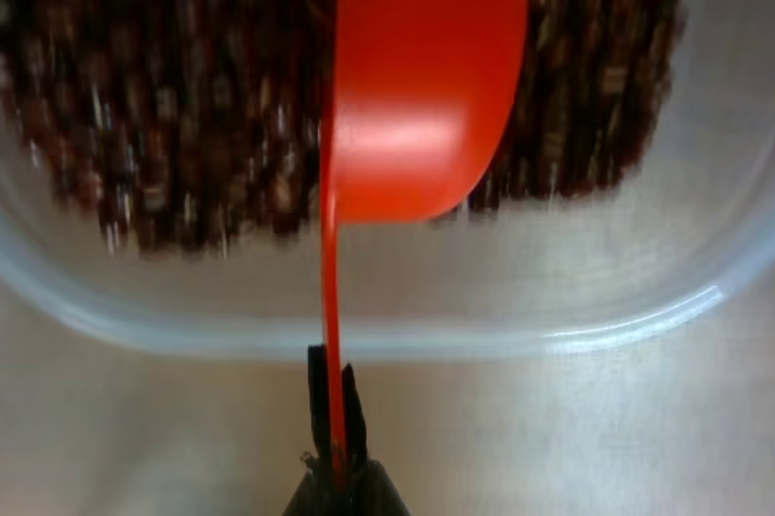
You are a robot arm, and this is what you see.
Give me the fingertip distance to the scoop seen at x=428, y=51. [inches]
about 2.9 in

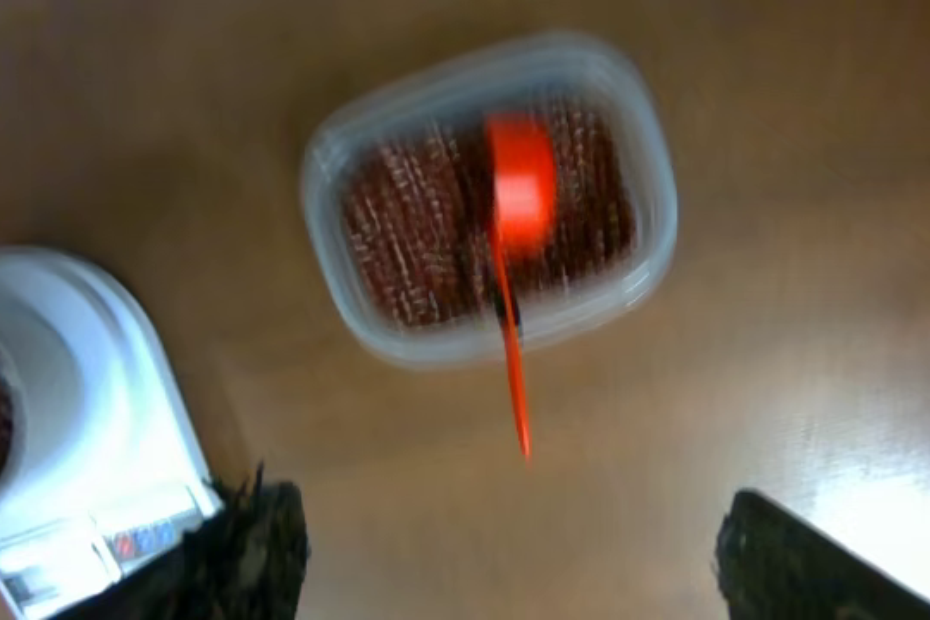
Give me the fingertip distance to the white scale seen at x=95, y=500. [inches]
about 14.0 in

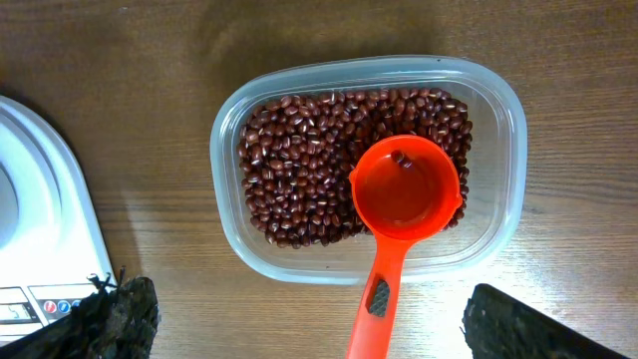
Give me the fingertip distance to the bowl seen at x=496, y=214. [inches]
about 4.9 in

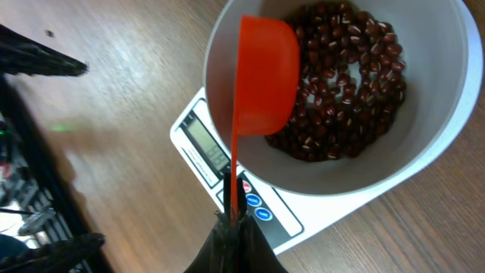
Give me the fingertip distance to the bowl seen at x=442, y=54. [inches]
about 4.5 in

